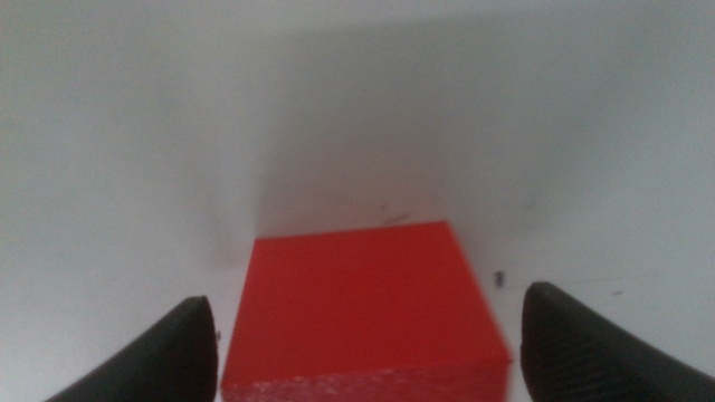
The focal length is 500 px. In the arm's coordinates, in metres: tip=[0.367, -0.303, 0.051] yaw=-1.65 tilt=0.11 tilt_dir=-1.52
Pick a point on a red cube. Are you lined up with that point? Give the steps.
Red cube: pixel (363, 307)
Where the gripper would land: (379, 324)
Offset right in the picture ≈ -0.005 m
Offset up in the picture ≈ 0.011 m
Picture right, in the arm's axes = (cos(yaw), sin(yaw)) = (cos(-1.65), sin(-1.65)) = (-0.079, -0.997)
Picture up, in the arm's axes = (-sin(yaw), cos(yaw)) = (0.997, -0.079)
Move = offset right * picture right + offset up * picture up = -0.005 * (-0.079, -0.997) + 0.011 * (0.997, -0.079) = (0.011, 0.004) m
Target = tip + move = (0.367, -0.303) + (0.011, 0.004) = (0.378, -0.299) m
Length of the move = sqrt(0.011^2 + 0.004^2) = 0.012 m
Lined up (within 0.02 m)? 0.012 < 0.02, so yes
